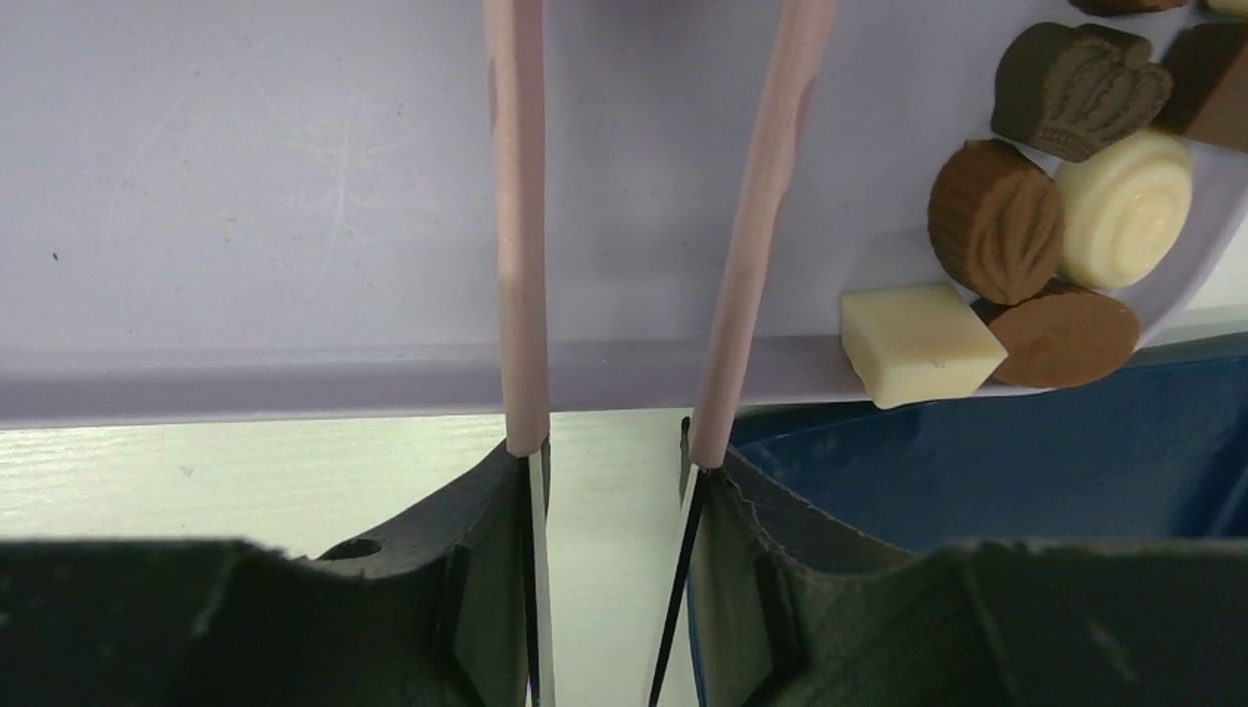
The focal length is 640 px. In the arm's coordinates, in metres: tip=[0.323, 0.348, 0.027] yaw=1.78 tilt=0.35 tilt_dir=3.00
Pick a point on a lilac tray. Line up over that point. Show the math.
Lilac tray: at (249, 173)
Going straight down, the gripper lands at: (610, 406)
Offset right in the image: about -0.071 m
Offset up in the image: about 0.058 m
Image right, in the arm's axes = (cos(yaw), sin(yaw)) = (cos(1.78), sin(1.78)) = (-0.208, 0.978)
Image up, in the arm's axes = (-sin(yaw), cos(yaw)) = (-0.978, -0.208)
Move = offset right * image right + offset up * image up = -0.071 * (-0.208, 0.978) + 0.058 * (-0.978, -0.208) = (-0.042, -0.082) m
Goal = tip + move = (0.323, 0.348) + (-0.042, -0.082) = (0.281, 0.266) m
Distance to move = sqrt((-0.042)^2 + (-0.082)^2) = 0.092 m
Lined up to begin with (within 0.02 m)? 0.092 >= 0.02, so no
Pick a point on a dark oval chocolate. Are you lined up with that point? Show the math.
Dark oval chocolate: at (1067, 335)
Going straight down, the gripper lands at: (610, 406)
Offset right in the image: about 0.103 m
Offset up in the image: about 0.021 m
Image right, in the arm's axes = (cos(yaw), sin(yaw)) = (cos(1.78), sin(1.78)) = (-0.208, 0.978)
Image up, in the arm's axes = (-sin(yaw), cos(yaw)) = (-0.978, -0.208)
Move = offset right * image right + offset up * image up = 0.103 * (-0.208, 0.978) + 0.021 * (-0.978, -0.208) = (-0.042, 0.096) m
Goal = tip + move = (0.323, 0.348) + (-0.042, 0.096) = (0.281, 0.444) m
Distance to move = sqrt((-0.042)^2 + 0.096^2) = 0.105 m
Lined up (within 0.02 m)? 0.105 >= 0.02, so no
